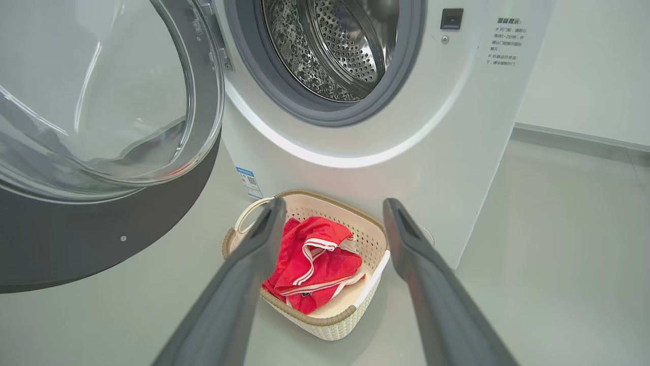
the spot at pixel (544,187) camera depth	63.8cm
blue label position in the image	(249,183)
